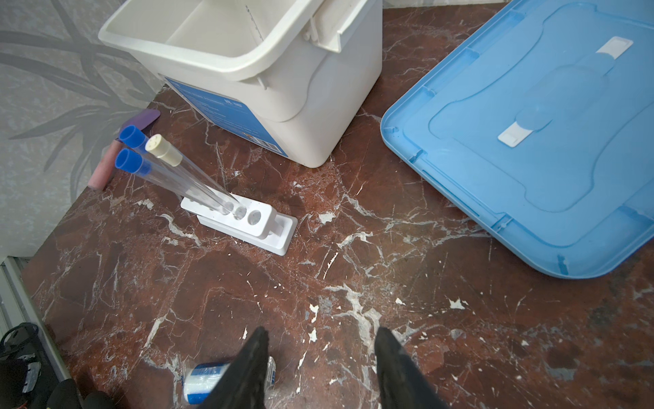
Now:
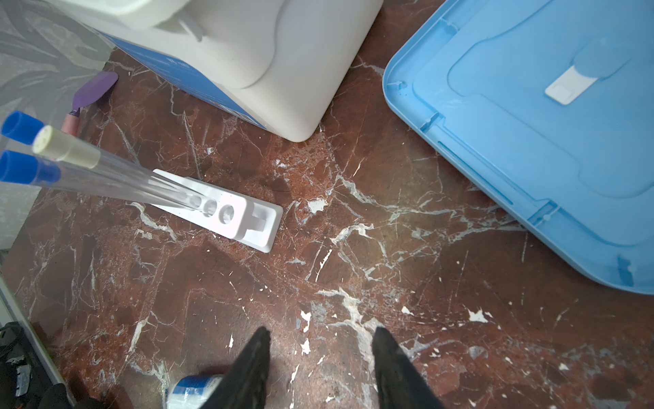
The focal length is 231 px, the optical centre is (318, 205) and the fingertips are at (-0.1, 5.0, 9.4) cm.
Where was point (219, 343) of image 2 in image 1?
[233, 336]
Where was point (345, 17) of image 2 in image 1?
[354, 80]
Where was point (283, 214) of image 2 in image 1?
[297, 224]
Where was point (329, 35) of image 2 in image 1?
[342, 91]
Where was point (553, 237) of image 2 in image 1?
[511, 241]
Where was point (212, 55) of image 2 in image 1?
[268, 98]
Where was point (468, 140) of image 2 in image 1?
[445, 169]
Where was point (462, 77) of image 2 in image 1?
[439, 126]
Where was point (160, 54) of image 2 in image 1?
[221, 96]
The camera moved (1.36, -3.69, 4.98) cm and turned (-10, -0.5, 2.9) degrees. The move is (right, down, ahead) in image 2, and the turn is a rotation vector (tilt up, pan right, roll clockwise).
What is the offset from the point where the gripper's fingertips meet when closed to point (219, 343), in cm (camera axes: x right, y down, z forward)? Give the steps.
In image 1: (233, 336)
Lens distortion: small
Corrected for the turn = (233, 336) rotated by (10, 0.5, -2.9) degrees = (247, 290)
Parallax in y = 290 - 343 = -53 px
Pixels from centre = 290 - 205 = 85 px
Depth = (focal length * move down - pixels from centre * move ahead) / parallax = (231 * (-3.69) - 85 * 4.98) / (-53) = (-852.39 - 423.3) / (-53) = -1275.69 / (-53) = 24.1 cm
Right of the camera ≈ -10.4 cm
Down from the camera ≈ 13.4 cm
From the fingertips = (right, down, depth) - fingertips = (-10.4, 13.4, 24.1) - (-0.1, 5.0, 9.4) = (-10.3, 8.4, 14.7) cm
Between the fingers? no
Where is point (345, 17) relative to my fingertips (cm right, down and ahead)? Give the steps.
In image 1: (354, 80)
Lens distortion: small
Corrected for the turn = (354, 80) rotated by (10, 0.5, -2.9) degrees = (352, 20)
Parallax in x = 352 - 345 = 7 px, too small to triangulate
Estimated depth ≈ 20.2 cm
Right of the camera ≈ 2.4 cm
Down from the camera ≈ -15.5 cm
From the fingertips = (right, down, depth) - fingertips = (2.4, -15.5, 20.2) - (-0.1, 5.0, 9.4) = (2.5, -20.5, 10.8) cm
Between the fingers? no
